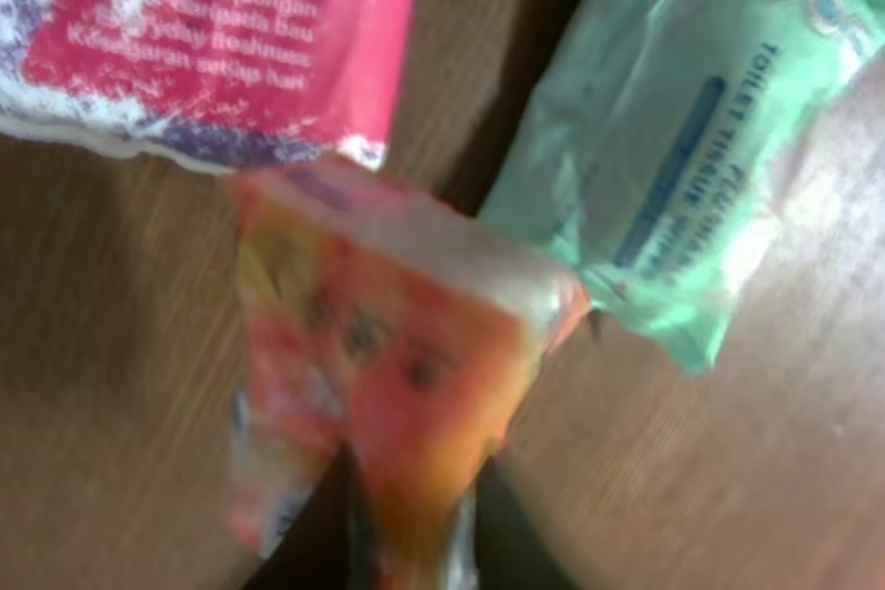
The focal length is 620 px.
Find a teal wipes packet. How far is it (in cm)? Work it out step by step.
Location: (743, 10)
Edges: (570, 29), (792, 169)
Apparent size = sqrt((792 - 570)**2 + (169 - 29)**2) = 262 px
Physical size ~ 6.3 cm
Distance = focal length * physical size / apparent size = 620 * 6.3 / 262 = 14.9 cm
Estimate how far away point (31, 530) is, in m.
0.18
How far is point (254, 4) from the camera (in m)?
0.10
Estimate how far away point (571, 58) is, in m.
0.16
